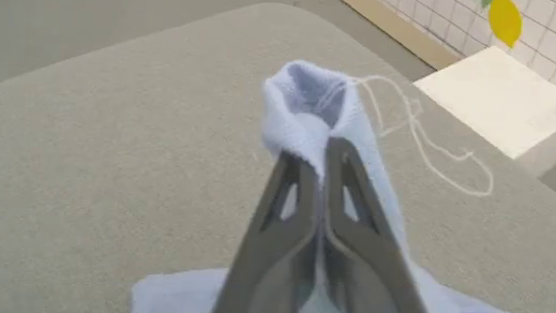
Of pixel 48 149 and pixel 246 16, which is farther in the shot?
pixel 246 16

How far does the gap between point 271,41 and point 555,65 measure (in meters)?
0.60

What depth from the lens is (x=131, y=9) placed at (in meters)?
1.32

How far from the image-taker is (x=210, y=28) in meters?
0.63

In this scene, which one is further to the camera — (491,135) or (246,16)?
(491,135)

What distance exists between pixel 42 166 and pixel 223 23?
277mm

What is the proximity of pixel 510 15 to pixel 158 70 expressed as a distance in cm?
70.8

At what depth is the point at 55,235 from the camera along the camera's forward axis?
424mm

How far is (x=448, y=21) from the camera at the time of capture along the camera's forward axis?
108.7 cm

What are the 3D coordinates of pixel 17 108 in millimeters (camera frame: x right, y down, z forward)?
(-256, -47, 526)

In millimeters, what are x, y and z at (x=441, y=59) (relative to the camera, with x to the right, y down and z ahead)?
(366, -215, 1147)

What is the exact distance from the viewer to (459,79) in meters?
0.94

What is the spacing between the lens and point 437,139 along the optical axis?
0.51 m

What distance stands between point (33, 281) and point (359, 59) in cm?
39.4

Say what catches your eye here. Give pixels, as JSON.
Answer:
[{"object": "thin white thread", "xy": [416, 129]}]

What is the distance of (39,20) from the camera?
1.27 meters

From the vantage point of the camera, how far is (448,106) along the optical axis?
2.903 ft

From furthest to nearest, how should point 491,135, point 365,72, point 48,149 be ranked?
point 491,135 → point 365,72 → point 48,149
